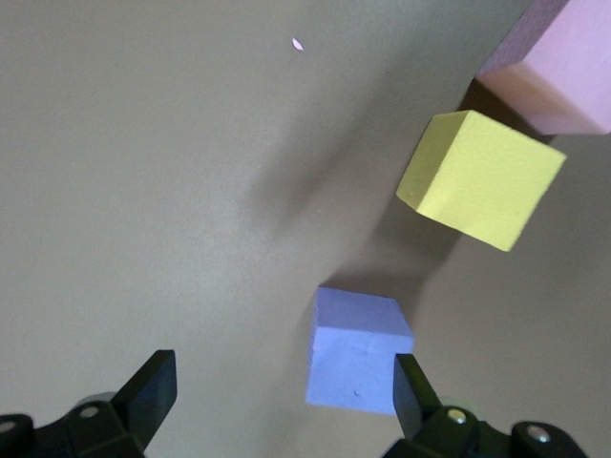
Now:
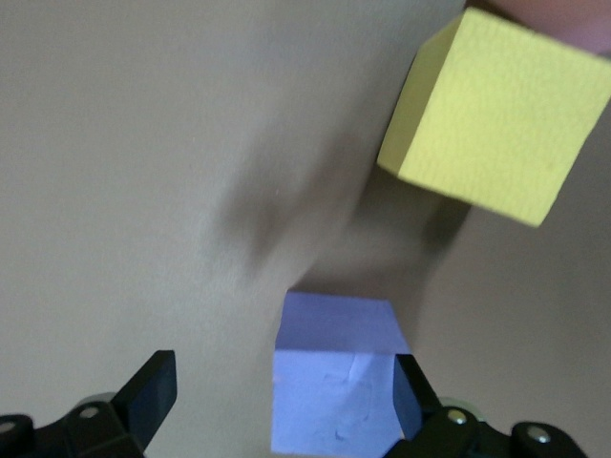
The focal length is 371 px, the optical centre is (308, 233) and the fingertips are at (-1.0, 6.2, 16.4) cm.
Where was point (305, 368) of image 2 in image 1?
[338, 341]
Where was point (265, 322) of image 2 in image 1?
[299, 308]
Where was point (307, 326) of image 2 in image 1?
[337, 312]
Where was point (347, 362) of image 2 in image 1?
[368, 338]
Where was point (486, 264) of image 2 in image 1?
[469, 277]
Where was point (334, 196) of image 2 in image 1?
[362, 216]
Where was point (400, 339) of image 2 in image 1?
[405, 326]
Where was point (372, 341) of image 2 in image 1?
[385, 326]
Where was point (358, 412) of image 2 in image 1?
[372, 377]
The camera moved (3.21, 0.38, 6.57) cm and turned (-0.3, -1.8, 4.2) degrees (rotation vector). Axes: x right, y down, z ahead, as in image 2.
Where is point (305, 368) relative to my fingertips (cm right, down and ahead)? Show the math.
Same point in image 1: (338, 341)
Lens distortion: small
With the camera's turn undone = (338, 341) rotated by (0.3, 1.8, -4.2) degrees = (357, 336)
Parallax in x = 357 - 305 = 52 px
Pixels from centre = 357 - 308 = 49 px
Depth = (focal length * move right - pixels from centre * move ahead) / parallax = (371 * 3.21 - 49 * 6.57) / 52 = (1190.91 - 321.93) / 52 = 868.98 / 52 = 16.7 cm
Right of the camera = (x - centre x) * depth / focal length = (305 - 308) * 16.7 / 371 = -0.1 cm
Down from the camera = (y - centre y) * depth / focal length = (368 - 233) * 16.7 / 371 = 6.1 cm
From the fingertips = (right, down, depth) - fingertips = (-0.1, 6.1, 16.7) - (-1.0, 6.2, 16.4) = (0.9, -0.1, 0.3) cm
Between the fingers? yes
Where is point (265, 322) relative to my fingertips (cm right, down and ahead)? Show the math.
Same point in image 1: (299, 308)
Lens distortion: small
With the camera's turn undone = (299, 308) rotated by (0.3, 1.8, -4.2) degrees = (316, 306)
Parallax in x = 316 - 265 = 51 px
Pixels from centre = 316 - 308 = 8 px
Depth = (focal length * move right - pixels from centre * move ahead) / parallax = (371 * 3.21 - 8 * 6.57) / 51 = (1190.91 - 52.56) / 51 = 1138.35 / 51 = 22.3 cm
Right of the camera = (x - centre x) * depth / focal length = (265 - 308) * 22.3 / 371 = -2.6 cm
Down from the camera = (y - centre y) * depth / focal length = (322 - 233) * 22.3 / 371 = 5.3 cm
From the fingertips = (right, down, depth) - fingertips = (-2.6, 5.3, 22.3) - (-1.0, 6.2, 16.4) = (-1.6, -0.9, 5.9) cm
Between the fingers? no
